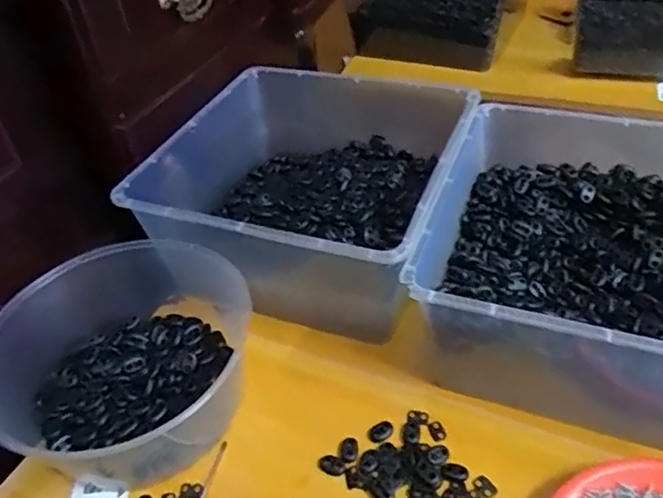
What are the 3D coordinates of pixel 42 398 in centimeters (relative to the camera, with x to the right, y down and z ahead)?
(-26.5, 13.6, 54.0)

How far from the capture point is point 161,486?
19.26 inches

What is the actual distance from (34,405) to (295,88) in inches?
18.41

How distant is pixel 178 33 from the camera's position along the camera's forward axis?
643 mm

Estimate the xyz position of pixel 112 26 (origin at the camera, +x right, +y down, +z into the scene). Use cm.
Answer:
(-21.4, -21.7, 57.5)

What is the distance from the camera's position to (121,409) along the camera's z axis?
532mm

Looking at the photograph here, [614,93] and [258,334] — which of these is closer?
[258,334]

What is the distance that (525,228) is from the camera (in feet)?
1.952

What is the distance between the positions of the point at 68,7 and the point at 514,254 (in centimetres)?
47.8

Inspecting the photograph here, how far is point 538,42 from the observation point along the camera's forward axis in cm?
103.3

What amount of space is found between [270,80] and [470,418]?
0.481 meters

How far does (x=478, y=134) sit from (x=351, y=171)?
0.162 m

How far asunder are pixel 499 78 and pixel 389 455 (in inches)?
27.41

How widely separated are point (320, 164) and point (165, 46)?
225mm

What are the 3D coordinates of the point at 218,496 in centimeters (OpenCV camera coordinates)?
(-9.2, 20.1, 48.1)

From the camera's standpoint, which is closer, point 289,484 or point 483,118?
point 289,484

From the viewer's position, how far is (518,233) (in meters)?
0.591

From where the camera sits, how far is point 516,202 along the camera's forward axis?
61.4 cm

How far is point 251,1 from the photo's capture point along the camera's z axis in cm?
75.8

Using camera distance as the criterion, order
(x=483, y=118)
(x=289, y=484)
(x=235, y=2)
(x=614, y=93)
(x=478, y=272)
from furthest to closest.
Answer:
(x=614, y=93)
(x=235, y=2)
(x=483, y=118)
(x=478, y=272)
(x=289, y=484)

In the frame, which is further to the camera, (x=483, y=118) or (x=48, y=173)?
(x=483, y=118)

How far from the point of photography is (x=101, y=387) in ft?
1.785

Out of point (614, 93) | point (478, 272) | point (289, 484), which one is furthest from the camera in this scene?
point (614, 93)
